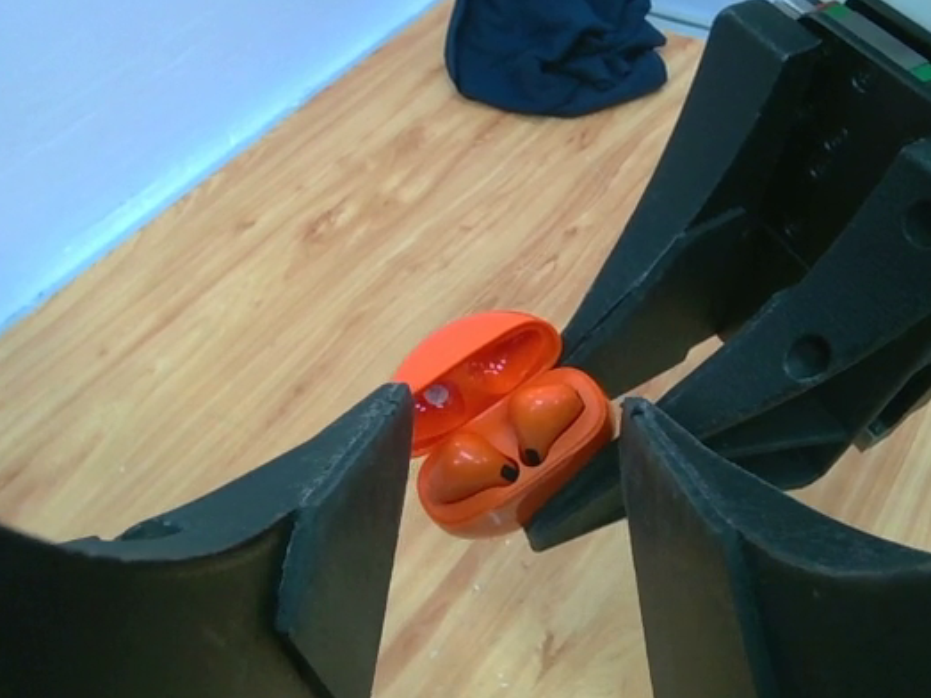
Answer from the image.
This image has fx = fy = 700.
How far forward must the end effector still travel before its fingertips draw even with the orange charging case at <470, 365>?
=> Still 0.9 cm.
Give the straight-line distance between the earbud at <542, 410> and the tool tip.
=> The gap is 0.7 cm.
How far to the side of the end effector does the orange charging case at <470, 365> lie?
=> Around 0.9 cm left.
